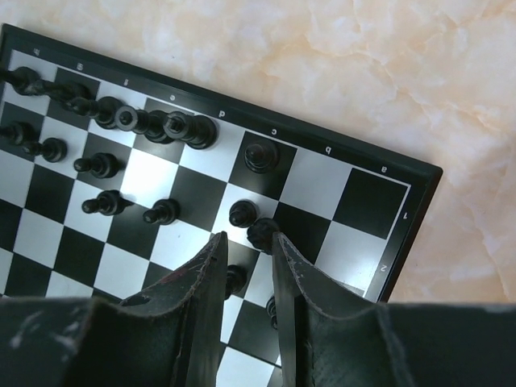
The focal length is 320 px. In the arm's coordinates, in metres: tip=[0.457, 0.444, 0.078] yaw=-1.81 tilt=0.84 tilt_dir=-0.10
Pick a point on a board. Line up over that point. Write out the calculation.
Board: at (322, 184)
Going straight down, the gripper lands at: (256, 231)
Offset right in the picture ~ 0.036 m
Offset up in the picture ~ 0.026 m
Picture right, in the arm's axes = (cos(yaw), sin(yaw)) = (cos(-1.81), sin(-1.81)) = (-0.237, -0.972)
Picture up, in the arm's axes = (-sin(yaw), cos(yaw)) = (0.972, -0.237)
Move = offset right * picture right + offset up * picture up = 0.036 * (-0.237, -0.972) + 0.026 * (0.972, -0.237) = (0.017, -0.041) m
New position = tip + move = (0.457, 0.444) + (0.017, -0.041) = (0.474, 0.403) m
Length of the move = sqrt(0.017**2 + (-0.041)**2) = 0.044 m
Lined up already (within 0.02 m)? 0.044 >= 0.02, so no
